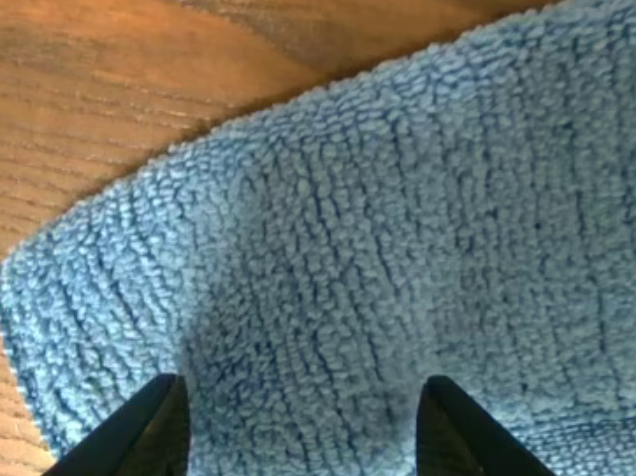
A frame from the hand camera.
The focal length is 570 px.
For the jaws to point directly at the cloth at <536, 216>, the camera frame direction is up.
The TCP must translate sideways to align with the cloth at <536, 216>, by 1.6 inches to the right.
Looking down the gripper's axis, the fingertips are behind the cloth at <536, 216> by 0.6 inches.
